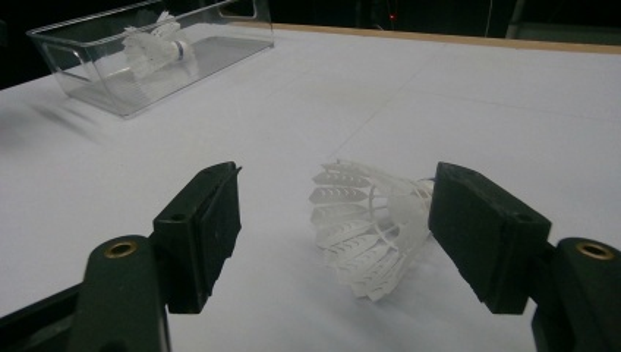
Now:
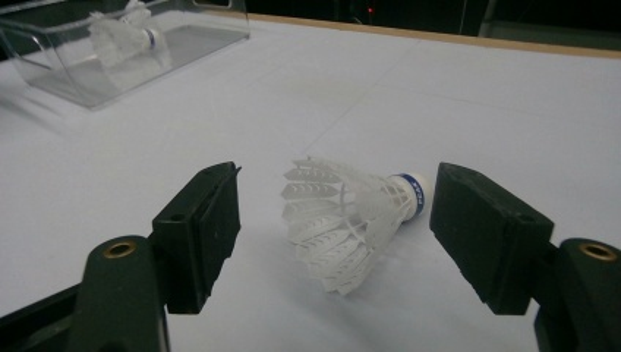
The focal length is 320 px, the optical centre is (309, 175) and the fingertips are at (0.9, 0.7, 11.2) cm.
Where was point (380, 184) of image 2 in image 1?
[410, 187]
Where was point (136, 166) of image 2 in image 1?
[167, 172]
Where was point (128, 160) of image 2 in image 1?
[158, 166]
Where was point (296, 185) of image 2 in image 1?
[324, 189]
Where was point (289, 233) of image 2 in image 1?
[317, 238]
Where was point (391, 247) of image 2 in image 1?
[422, 252]
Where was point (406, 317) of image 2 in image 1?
[438, 325]
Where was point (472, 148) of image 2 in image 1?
[499, 151]
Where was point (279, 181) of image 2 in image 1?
[307, 185]
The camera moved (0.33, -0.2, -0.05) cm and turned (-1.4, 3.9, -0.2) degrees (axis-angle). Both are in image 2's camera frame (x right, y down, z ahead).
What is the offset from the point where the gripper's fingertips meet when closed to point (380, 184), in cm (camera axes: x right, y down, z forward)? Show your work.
Match in image 1: (410, 187)
Lens distortion: small
Without the rotation = (410, 187) rotated by (1.4, -3.9, 0.2) degrees = (386, 179)
Disparity in x = 386 - 380 = 6 px, too small to triangulate
Estimated depth: about 14.9 cm
Right of the camera = (x - centre x) * depth / focal length = (380 - 309) * 14.9 / 320 = 3.3 cm
Down from the camera = (y - centre y) * depth / focal length = (184 - 175) * 14.9 / 320 = 0.4 cm
From the fingertips = (right, down, depth) - fingertips = (3.3, 0.4, 14.9) - (0.9, 0.7, 11.2) = (2.4, -0.3, 3.7) cm
Would the fingertips close on that exact spot? no
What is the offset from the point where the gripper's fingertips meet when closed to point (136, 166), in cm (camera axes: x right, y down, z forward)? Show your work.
Match in image 1: (167, 172)
Lens distortion: small
Without the rotation = (167, 172) rotated by (1.4, -3.9, 0.2) degrees = (140, 163)
Disparity in x = 140 - 136 = 4 px, too small to triangulate
Estimated depth: about 24.2 cm
Right of the camera = (x - centre x) * depth / focal length = (136 - 309) * 24.2 / 320 = -13.1 cm
Down from the camera = (y - centre y) * depth / focal length = (166 - 175) * 24.2 / 320 = -0.7 cm
From the fingertips = (right, down, depth) - fingertips = (-13.1, -0.7, 24.2) - (0.9, 0.7, 11.2) = (-14.0, -1.4, 13.0) cm
Would the fingertips close on that exact spot? no
